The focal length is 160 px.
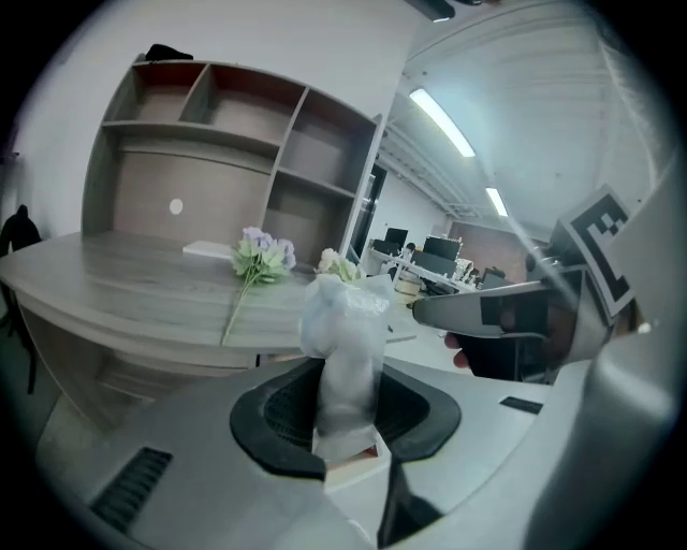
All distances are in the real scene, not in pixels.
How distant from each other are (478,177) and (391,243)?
2.255 metres

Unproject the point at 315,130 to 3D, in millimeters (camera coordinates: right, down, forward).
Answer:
(-106, -513, 460)

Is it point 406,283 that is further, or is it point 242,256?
point 406,283

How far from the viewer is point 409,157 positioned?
9.283 feet

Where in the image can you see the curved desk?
[129, 290]

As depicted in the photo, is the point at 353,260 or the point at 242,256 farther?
the point at 353,260

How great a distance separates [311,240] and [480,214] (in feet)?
17.997

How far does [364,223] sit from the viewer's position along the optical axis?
382.5 centimetres

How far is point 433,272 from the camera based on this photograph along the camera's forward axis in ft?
7.507

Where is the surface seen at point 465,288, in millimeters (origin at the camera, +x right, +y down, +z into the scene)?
(1545, 189, 1785)

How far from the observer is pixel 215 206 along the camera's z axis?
0.414 m

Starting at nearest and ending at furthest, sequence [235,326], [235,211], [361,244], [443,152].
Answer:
[235,326] < [235,211] < [443,152] < [361,244]

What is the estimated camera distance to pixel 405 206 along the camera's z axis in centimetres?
393.5

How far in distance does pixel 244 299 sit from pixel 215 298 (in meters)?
0.046

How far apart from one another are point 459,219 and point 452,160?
281.3 centimetres

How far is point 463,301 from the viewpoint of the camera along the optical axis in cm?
10.5

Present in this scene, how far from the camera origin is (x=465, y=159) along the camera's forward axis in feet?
6.948

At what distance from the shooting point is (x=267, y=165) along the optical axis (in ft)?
1.441
